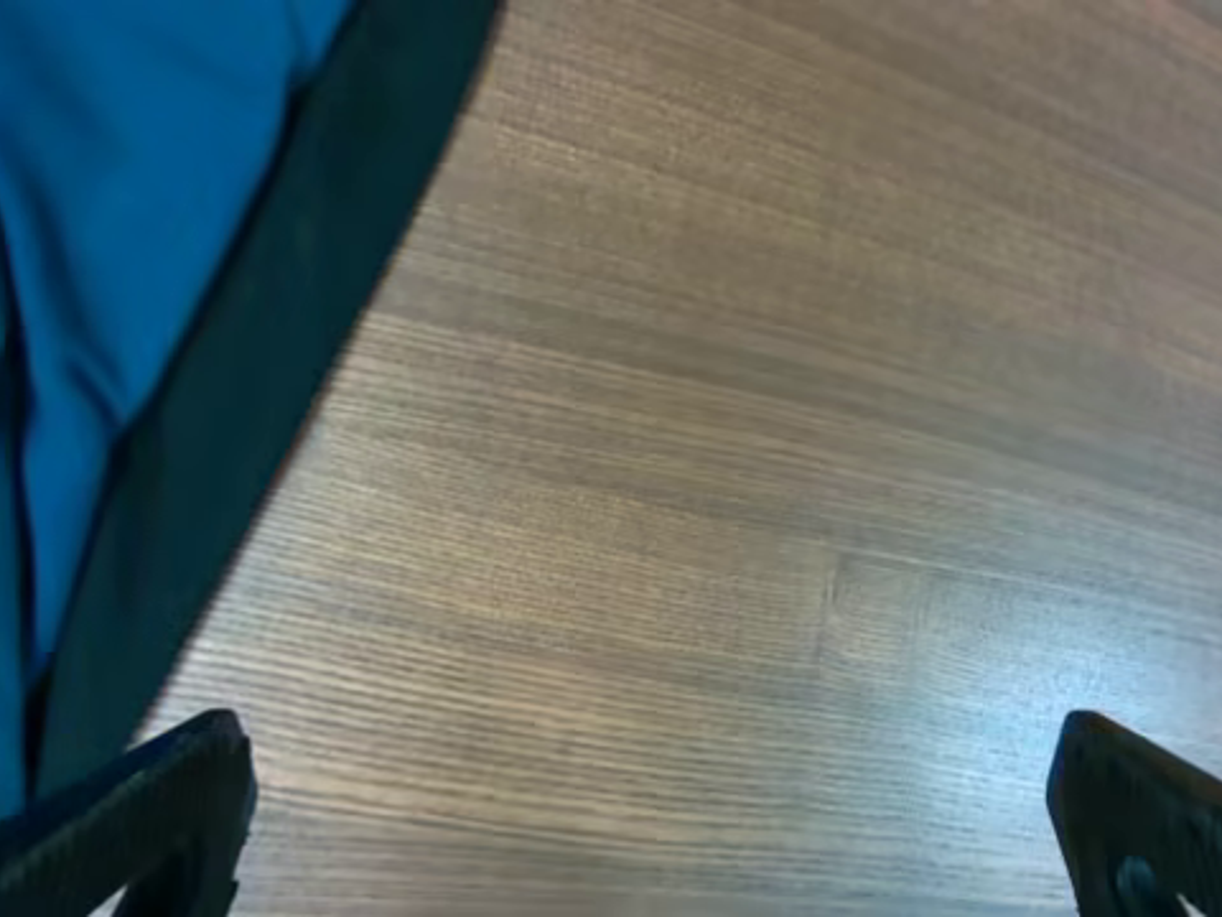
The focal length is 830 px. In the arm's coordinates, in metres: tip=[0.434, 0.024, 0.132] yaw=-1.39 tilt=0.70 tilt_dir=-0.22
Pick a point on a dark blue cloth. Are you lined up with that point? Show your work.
Dark blue cloth: pixel (59, 126)
Going straight down, the gripper lands at: (490, 668)
Error right in the image ≈ -0.114 m
Error up in the image ≈ 0.132 m
Image right, in the arm's axes = (cos(yaw), sin(yaw)) = (cos(-1.39), sin(-1.39)) = (0.180, -0.984)
Image up, in the arm's axes = (-sin(yaw), cos(yaw)) = (0.984, 0.180)
Move = error right · image right + error up · image up = -0.114 · (0.180, -0.984) + 0.132 · (0.984, 0.180) = (0.109, 0.136) m
Goal = tip + move = (0.434, 0.024) + (0.109, 0.136) = (0.543, 0.160) m
Distance to move = √(0.109² + 0.136²) = 0.174 m
Lined up (within 0.02 m)? 0.174 ≥ 0.02, so no
